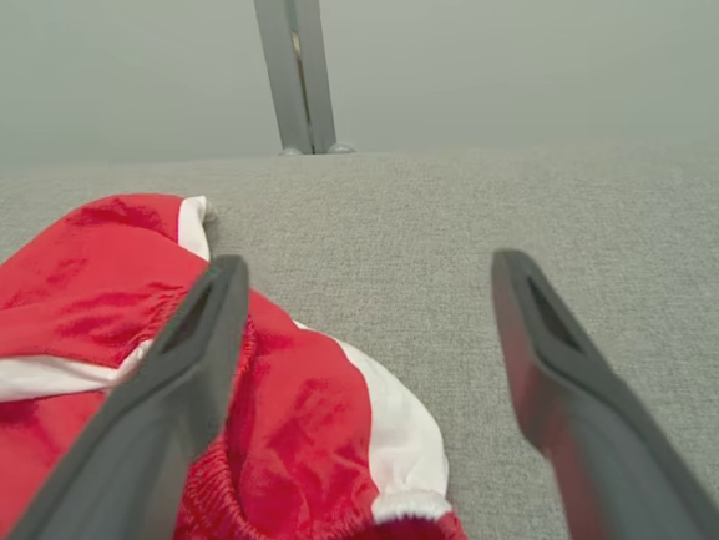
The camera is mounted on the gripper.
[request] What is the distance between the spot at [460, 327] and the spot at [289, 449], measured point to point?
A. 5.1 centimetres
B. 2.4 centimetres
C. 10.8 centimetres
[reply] C
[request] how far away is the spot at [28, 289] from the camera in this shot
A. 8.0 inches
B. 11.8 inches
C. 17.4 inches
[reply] B
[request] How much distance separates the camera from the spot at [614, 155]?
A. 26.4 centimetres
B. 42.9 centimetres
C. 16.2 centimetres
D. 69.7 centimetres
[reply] B
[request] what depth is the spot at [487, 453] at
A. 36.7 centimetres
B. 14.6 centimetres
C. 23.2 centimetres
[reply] C
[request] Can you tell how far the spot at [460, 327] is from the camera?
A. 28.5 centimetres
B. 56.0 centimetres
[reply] A
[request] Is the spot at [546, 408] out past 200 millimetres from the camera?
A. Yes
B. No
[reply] B
